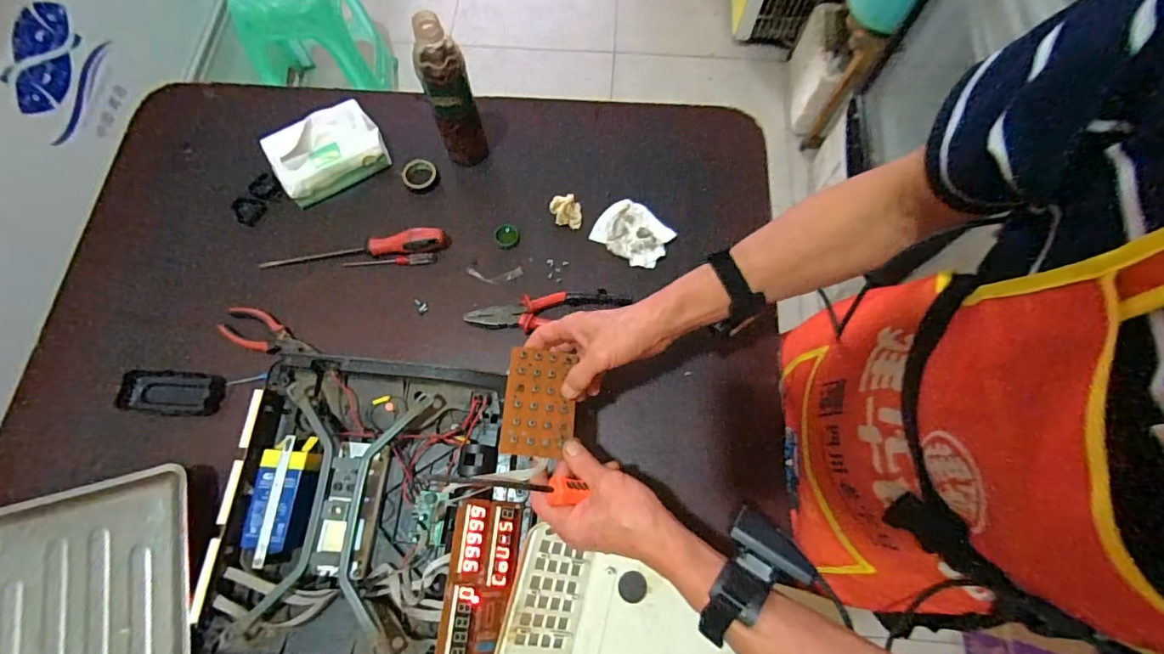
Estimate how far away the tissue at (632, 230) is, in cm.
68.5
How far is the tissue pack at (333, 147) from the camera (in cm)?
68.8
